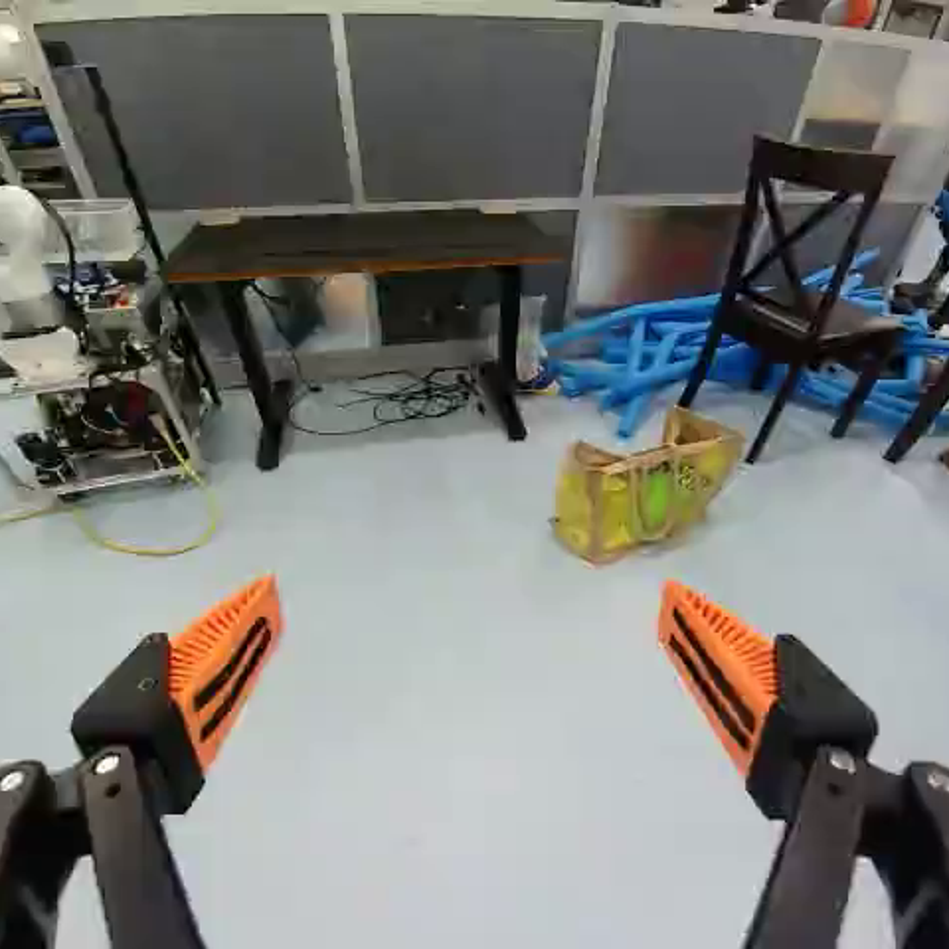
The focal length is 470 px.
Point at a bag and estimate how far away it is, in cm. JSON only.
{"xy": [647, 491], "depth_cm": 127.2}
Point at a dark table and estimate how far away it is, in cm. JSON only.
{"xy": [356, 246], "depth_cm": 138.0}
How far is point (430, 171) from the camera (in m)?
1.717
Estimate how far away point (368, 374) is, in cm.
213.3
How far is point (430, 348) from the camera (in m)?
2.116
